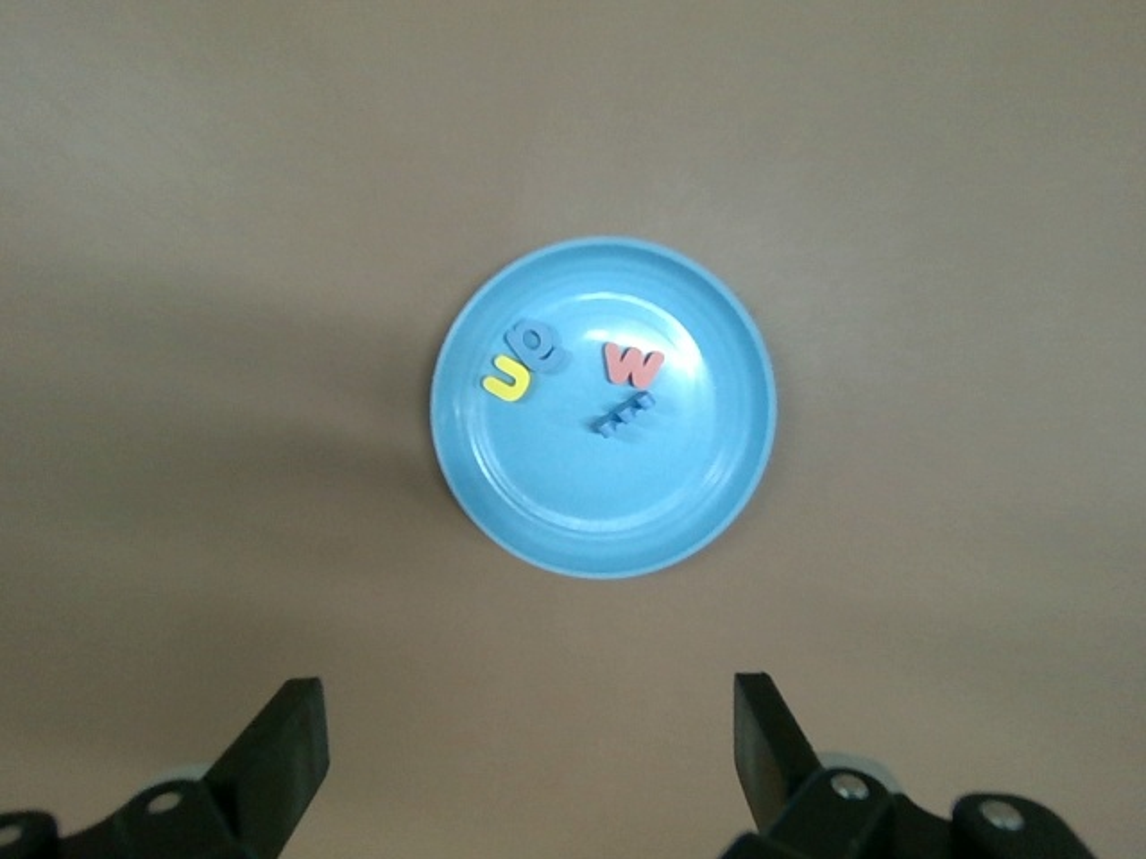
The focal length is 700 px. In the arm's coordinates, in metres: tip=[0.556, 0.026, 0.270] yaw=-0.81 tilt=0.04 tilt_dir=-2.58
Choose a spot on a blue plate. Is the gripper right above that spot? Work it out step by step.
Blue plate: at (598, 475)
Spot straight below the gripper: (558, 463)
Gap right in the image: about 0.026 m
Gap up in the image: about -0.008 m
Image right, in the arm's axes = (cos(yaw), sin(yaw)) = (cos(-0.81), sin(-0.81)) = (0.689, -0.724)
Image up, in the arm's axes = (-sin(yaw), cos(yaw)) = (0.724, 0.689)
Move = gap right * image right + gap up * image up = 0.026 * (0.689, -0.724) + (-0.008) * (0.724, 0.689) = (0.012, -0.024) m
Target = tip + move = (0.556, 0.026) + (0.012, -0.024) = (0.568, 0.002) m
Distance to move = sqrt(0.012^2 + (-0.024)^2) = 0.027 m
Lined up (within 0.02 m)? 0.027 >= 0.02, so no
